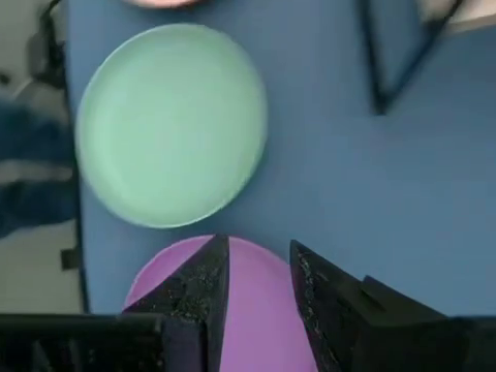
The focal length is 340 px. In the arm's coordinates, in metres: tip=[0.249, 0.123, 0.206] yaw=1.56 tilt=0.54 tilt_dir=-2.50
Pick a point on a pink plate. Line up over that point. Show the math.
Pink plate: at (266, 341)
Where the gripper would land: (313, 221)
Offset right in the picture ≈ -0.047 m
Offset up in the picture ≈ -0.118 m
Picture right, in the arm's axes = (cos(yaw), sin(yaw)) = (cos(1.56), sin(1.56)) = (0.011, 1.000)
Picture up, in the arm's axes = (-sin(yaw), cos(yaw)) = (-1.000, 0.011)
Move = offset right × picture right + offset up × picture up = -0.047 × (0.011, 1.000) + (-0.118) × (-1.000, 0.011) = (0.117, -0.048) m
New position = tip + move = (0.249, 0.123) + (0.117, -0.048) = (0.366, 0.075) m
Distance to move = √(0.117² + (-0.048)²) = 0.126 m
Lined up to begin with (within 0.02 m)? 0.126 ≥ 0.02, so no
